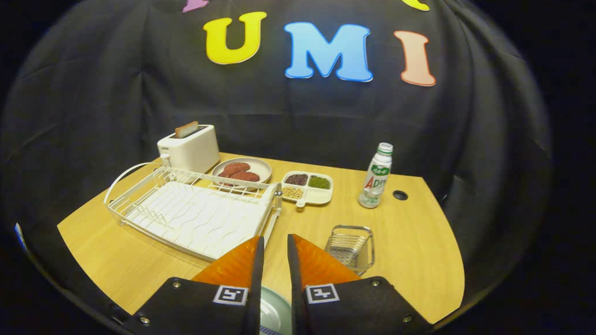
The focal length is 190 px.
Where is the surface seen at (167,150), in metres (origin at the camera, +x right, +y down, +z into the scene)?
(-0.383, -0.056, 0.463)

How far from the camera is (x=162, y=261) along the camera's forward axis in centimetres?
26.7

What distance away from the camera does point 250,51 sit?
2.063 feet

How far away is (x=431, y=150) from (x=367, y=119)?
13.50 inches

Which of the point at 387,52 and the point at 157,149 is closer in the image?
the point at 387,52

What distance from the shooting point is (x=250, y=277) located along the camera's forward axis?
3.27 inches

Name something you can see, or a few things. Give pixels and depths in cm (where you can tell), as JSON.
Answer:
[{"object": "pale green plate", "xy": [272, 311]}, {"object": "small metal basket", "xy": [350, 244], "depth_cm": 31.9}, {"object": "wooden table", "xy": [133, 259], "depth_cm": 23.9}, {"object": "white toaster", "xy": [189, 146], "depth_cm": 51.2}, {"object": "white bottle", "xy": [377, 175], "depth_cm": 44.2}, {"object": "white wire dish rack", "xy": [197, 213]}]

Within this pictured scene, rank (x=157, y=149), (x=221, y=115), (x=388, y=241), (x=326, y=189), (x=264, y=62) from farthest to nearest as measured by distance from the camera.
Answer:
(x=157, y=149) > (x=221, y=115) > (x=264, y=62) > (x=326, y=189) > (x=388, y=241)

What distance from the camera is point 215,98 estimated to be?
73.5 centimetres

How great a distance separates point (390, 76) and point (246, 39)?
613mm

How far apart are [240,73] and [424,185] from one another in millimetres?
897

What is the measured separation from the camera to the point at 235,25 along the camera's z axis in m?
0.564

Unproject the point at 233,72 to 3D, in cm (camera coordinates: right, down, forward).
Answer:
(-26.2, -46.2, 67.9)

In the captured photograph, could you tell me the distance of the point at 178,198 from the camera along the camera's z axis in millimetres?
449

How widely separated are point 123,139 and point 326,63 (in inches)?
42.52

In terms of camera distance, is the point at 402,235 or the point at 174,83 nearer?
the point at 402,235

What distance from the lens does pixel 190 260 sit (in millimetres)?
288

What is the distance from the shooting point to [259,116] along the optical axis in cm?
76.3
